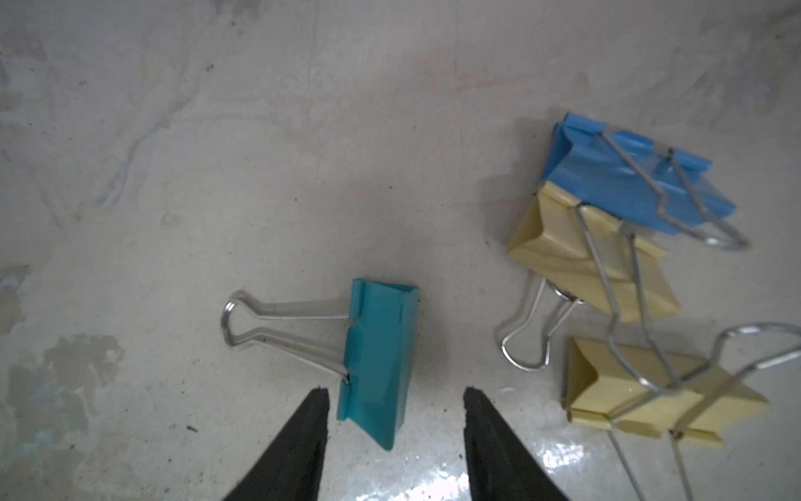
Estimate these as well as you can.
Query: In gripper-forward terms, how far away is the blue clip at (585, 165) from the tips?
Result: 3.0 cm.
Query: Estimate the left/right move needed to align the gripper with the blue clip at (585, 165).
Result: Right: 6.0 cm.
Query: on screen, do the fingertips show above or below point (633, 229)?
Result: Below.
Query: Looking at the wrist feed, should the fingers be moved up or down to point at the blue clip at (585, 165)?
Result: Up.
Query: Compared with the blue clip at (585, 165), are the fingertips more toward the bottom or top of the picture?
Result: Bottom.
